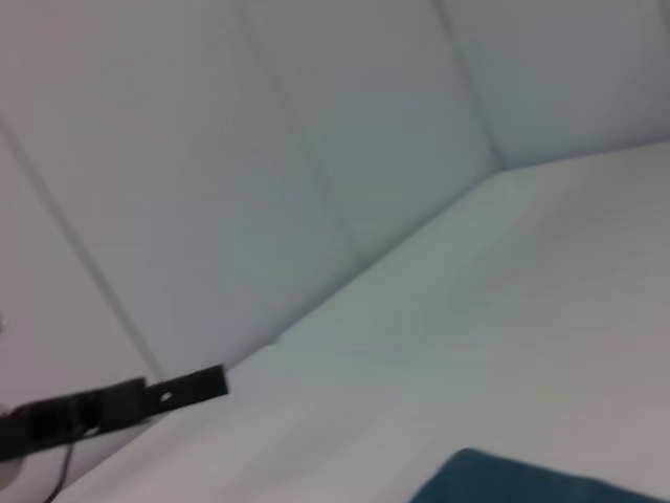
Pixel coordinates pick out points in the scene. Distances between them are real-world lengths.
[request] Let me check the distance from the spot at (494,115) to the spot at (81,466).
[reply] ~35.0 inches.
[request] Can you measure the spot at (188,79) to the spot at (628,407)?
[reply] ~26.6 inches.
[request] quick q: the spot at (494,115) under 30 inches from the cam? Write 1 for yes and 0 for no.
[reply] 0
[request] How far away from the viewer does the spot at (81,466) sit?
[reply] ~31.6 inches.
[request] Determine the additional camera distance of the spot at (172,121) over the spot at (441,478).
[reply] ~14.9 inches.
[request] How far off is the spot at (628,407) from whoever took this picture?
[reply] ~18.6 inches.
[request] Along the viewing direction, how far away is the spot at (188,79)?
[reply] ~34.3 inches.
